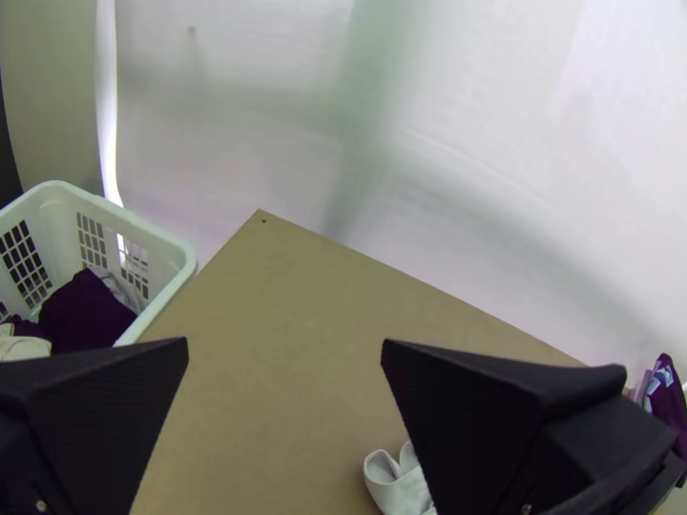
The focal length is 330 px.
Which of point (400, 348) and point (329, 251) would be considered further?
point (329, 251)

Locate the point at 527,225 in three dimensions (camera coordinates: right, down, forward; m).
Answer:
(0.325, -0.056, 0.512)

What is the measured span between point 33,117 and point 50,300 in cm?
60.2

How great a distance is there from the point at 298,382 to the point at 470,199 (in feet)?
1.28

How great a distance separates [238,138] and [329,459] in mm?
511

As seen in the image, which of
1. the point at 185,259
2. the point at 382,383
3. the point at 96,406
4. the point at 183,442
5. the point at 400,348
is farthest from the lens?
the point at 185,259

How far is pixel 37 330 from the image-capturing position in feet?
1.24

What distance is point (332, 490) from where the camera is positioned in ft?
0.87

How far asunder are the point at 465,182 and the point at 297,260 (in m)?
0.30

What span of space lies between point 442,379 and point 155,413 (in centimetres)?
7.7

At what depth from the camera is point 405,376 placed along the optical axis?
0.09 meters

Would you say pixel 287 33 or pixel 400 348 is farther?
pixel 287 33

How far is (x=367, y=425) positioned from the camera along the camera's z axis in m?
0.33

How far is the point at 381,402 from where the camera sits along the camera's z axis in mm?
359

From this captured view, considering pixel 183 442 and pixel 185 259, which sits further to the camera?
pixel 185 259

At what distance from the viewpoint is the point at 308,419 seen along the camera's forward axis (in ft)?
1.04

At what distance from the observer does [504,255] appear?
0.56 m

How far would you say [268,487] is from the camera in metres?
0.25

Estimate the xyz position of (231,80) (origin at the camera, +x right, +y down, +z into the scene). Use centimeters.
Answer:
(-17.2, -29.5, 46.4)

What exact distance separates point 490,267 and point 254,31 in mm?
570

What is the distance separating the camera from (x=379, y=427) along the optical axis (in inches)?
13.16

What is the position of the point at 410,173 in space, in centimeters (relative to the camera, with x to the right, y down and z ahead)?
(11.2, -13.5, 51.4)

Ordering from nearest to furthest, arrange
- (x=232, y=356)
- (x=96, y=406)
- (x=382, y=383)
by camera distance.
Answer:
1. (x=96, y=406)
2. (x=232, y=356)
3. (x=382, y=383)
